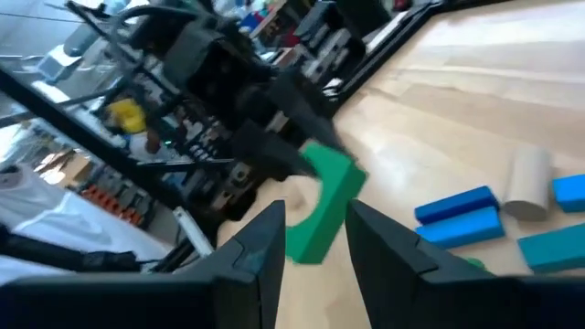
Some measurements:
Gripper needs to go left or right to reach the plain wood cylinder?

right

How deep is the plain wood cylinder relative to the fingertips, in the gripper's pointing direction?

Around 13.6 cm forward.

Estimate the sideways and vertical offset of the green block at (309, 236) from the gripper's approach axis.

The gripper should go 0.1 cm left and 3.1 cm down.

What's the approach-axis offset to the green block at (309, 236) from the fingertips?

3.2 cm.

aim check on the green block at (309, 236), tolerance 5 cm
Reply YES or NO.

YES

